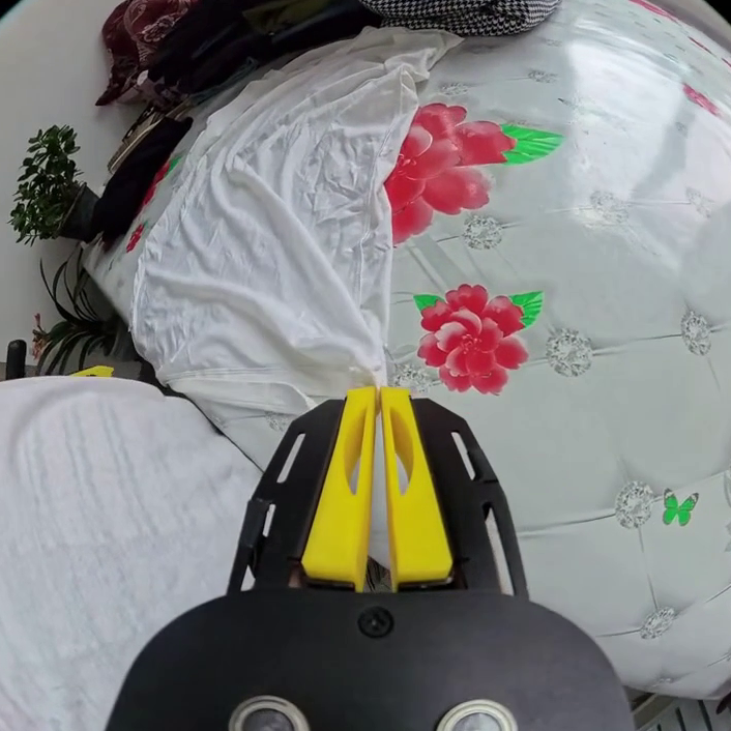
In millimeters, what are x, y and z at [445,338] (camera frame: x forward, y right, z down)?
(207, 58, -21)

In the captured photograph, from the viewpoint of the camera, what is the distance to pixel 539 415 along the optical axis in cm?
17.1

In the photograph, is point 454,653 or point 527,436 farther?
point 527,436

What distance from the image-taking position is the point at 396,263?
0.235 m

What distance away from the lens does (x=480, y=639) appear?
0.034m

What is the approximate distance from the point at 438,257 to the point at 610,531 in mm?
240

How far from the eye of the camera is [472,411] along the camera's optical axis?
0.190m

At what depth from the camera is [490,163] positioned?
0.216 meters

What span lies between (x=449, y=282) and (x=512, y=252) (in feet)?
0.178

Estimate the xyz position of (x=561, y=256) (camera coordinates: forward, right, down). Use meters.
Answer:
(0.182, 0.145, -0.085)

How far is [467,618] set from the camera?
38mm

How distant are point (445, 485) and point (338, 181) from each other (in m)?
0.309

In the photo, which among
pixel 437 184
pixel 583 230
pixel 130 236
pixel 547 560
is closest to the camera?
pixel 547 560

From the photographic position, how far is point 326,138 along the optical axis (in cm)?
29.8

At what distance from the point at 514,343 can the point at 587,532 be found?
14.2cm

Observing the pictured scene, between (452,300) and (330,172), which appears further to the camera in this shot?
(330,172)

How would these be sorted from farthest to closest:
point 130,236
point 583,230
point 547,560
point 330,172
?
point 130,236, point 330,172, point 583,230, point 547,560

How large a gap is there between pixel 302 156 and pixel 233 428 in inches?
12.93

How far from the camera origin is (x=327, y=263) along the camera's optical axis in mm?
253

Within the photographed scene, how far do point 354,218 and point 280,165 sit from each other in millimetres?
167

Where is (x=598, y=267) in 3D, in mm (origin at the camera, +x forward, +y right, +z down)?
(169, 171, -77)

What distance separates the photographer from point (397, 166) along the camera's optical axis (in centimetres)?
25.4

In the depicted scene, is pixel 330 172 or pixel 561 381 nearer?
pixel 561 381
